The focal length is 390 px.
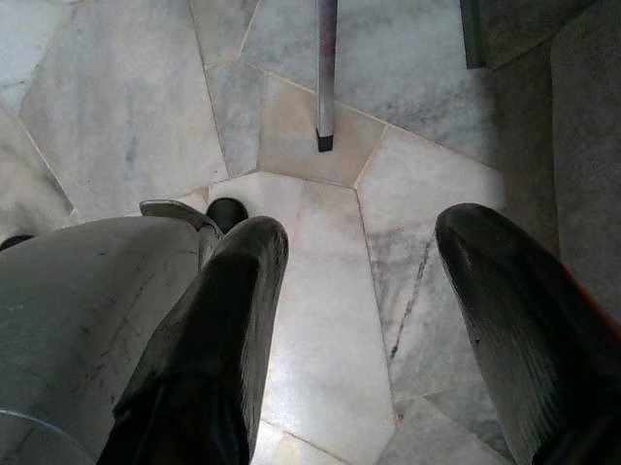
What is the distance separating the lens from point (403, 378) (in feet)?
2.133

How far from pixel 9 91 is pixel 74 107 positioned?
8.9 centimetres

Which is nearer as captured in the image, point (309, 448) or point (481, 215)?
point (481, 215)

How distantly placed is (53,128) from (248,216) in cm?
31.2

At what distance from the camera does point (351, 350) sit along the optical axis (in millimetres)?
638

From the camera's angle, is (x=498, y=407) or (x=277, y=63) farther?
(x=277, y=63)

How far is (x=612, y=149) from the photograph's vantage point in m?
0.323

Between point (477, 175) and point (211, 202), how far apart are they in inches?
16.72

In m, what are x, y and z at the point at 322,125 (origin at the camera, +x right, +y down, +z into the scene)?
(0.017, -0.147, 0.550)

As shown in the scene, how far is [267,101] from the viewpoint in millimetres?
591

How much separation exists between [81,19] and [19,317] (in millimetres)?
605

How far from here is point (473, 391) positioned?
0.663 metres

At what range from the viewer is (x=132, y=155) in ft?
1.917

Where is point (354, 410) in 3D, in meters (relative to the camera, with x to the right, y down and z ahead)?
(0.073, 0.299, 0.649)

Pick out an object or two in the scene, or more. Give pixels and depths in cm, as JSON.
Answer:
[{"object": "marble floor", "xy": [116, 108], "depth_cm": 57.6}]

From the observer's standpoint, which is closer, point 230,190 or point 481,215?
point 481,215

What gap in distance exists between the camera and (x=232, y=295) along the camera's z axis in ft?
0.209

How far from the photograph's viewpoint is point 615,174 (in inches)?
12.65
